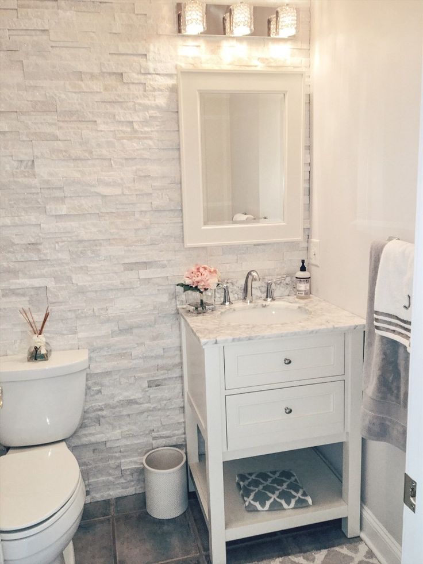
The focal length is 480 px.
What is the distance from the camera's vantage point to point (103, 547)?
1.96 metres

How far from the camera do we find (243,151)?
2133 mm

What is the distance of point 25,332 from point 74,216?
534 mm

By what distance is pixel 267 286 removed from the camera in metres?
2.24

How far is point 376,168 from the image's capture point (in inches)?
67.1

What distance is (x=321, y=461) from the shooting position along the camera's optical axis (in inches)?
88.7

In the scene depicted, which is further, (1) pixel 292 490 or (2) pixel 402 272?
(1) pixel 292 490

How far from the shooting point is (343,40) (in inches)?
73.3

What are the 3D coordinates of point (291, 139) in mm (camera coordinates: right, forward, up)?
(359, 2170, 638)

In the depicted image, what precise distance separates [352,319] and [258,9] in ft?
4.46

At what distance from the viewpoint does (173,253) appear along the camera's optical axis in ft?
7.09

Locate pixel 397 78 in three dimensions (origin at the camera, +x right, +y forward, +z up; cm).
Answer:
(60, 155, 65)

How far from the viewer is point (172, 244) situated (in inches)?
84.8

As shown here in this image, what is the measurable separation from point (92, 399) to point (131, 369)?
0.21 meters

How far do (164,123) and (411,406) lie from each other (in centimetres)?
168

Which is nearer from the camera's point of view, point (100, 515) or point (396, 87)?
point (396, 87)

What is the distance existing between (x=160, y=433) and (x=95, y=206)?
3.57 ft

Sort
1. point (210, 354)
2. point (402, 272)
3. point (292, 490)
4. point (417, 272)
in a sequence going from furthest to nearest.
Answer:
point (292, 490), point (210, 354), point (402, 272), point (417, 272)

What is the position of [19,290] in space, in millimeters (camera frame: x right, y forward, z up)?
(-806, 2031, -36)

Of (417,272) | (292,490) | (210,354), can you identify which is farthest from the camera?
(292,490)

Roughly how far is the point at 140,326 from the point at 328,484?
3.47 feet

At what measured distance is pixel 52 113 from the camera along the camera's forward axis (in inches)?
76.7

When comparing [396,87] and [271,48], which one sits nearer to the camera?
[396,87]
